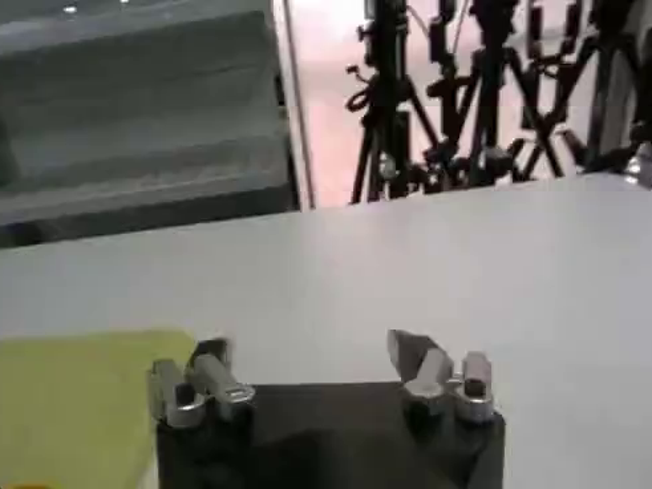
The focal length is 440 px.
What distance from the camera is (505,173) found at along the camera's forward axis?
1173 mm

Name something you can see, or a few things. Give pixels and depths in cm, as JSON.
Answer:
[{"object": "shirt", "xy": [21, 404], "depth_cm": 29.3}]

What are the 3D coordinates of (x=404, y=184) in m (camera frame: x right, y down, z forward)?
(0.181, -0.140, 1.040)

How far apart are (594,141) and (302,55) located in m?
0.802

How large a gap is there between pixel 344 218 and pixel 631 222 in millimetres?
288

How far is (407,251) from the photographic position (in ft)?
1.413

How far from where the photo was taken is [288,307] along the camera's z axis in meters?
0.365

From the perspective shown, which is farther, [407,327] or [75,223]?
[75,223]

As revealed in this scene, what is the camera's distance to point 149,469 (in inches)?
9.14

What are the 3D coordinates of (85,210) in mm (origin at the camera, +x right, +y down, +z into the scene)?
(-575, -81, 1023)

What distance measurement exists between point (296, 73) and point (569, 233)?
1.006 metres

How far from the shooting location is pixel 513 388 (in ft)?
0.853

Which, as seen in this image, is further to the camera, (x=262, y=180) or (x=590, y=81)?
(x=590, y=81)

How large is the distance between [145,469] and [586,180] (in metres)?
0.558

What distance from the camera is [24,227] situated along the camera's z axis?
1.348m

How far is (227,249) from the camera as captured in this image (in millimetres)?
492

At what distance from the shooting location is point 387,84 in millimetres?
1069

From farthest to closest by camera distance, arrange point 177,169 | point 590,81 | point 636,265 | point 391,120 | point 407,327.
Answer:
1. point 590,81
2. point 177,169
3. point 391,120
4. point 636,265
5. point 407,327
